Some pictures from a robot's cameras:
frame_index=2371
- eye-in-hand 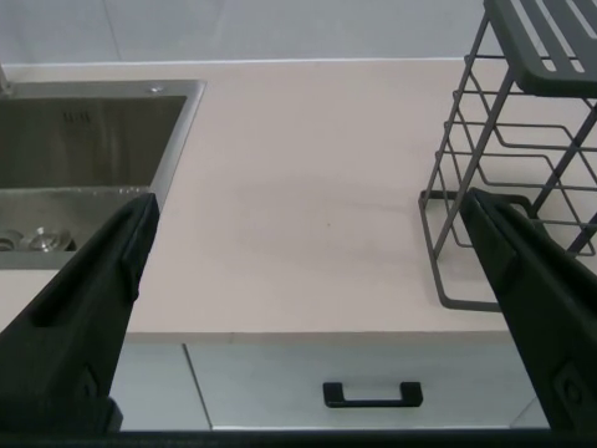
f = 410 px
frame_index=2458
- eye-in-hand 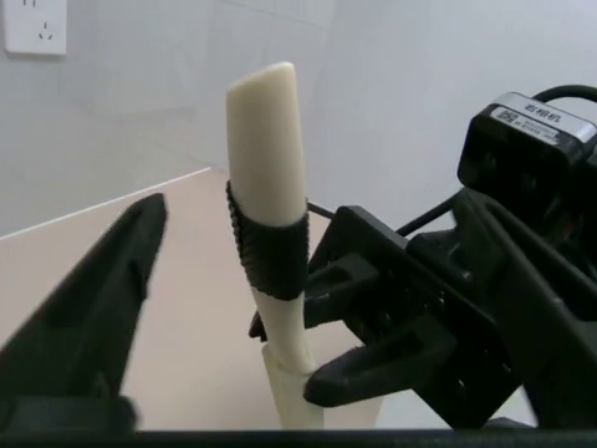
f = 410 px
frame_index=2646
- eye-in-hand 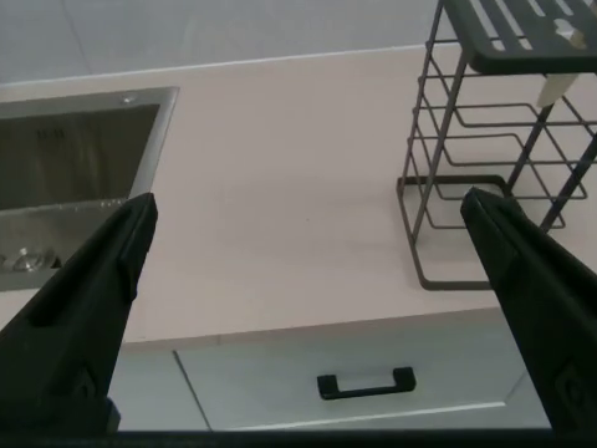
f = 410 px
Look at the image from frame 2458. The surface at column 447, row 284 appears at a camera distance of 17.0 centimetres.
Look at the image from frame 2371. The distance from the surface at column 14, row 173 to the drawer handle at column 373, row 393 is 68.4 centimetres.
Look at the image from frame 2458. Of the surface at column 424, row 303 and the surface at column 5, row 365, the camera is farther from the surface at column 424, row 303.
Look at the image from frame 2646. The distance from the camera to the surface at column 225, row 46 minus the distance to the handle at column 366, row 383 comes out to 29.3 centimetres.
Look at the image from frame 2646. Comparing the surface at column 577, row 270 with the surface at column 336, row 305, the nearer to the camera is the surface at column 577, row 270.
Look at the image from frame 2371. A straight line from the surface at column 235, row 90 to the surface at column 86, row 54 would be 30.2 centimetres long.
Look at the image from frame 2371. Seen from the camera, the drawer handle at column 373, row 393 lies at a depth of 43.6 centimetres.
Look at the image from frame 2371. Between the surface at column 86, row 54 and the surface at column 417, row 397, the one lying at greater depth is the surface at column 86, row 54.
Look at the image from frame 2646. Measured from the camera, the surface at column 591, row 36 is 24.2 centimetres away.
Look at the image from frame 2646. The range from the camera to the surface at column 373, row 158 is 50.7 centimetres.
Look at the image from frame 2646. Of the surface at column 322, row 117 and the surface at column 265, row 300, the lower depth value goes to the surface at column 265, row 300.
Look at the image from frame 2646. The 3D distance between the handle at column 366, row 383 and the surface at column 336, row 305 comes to 14.6 centimetres.
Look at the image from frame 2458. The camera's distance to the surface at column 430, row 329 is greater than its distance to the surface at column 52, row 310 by 8.1 centimetres.
